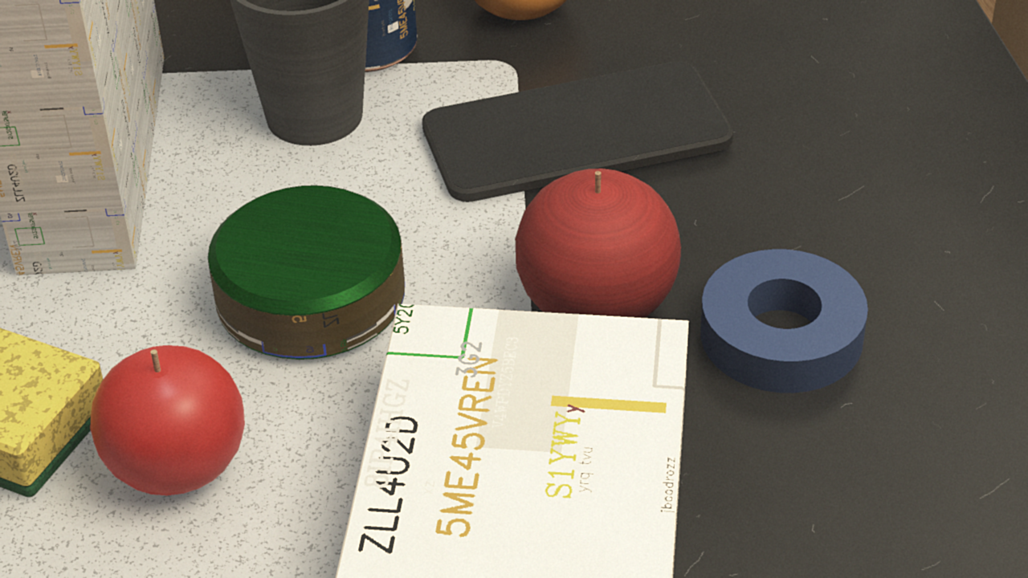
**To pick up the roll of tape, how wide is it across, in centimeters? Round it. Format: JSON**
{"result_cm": 7}

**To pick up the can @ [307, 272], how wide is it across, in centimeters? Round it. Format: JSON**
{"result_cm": 8}

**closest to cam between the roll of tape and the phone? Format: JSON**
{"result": "roll of tape"}

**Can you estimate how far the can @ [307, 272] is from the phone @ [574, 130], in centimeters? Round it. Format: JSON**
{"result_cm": 18}

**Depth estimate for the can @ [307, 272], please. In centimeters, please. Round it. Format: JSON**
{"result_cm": 83}

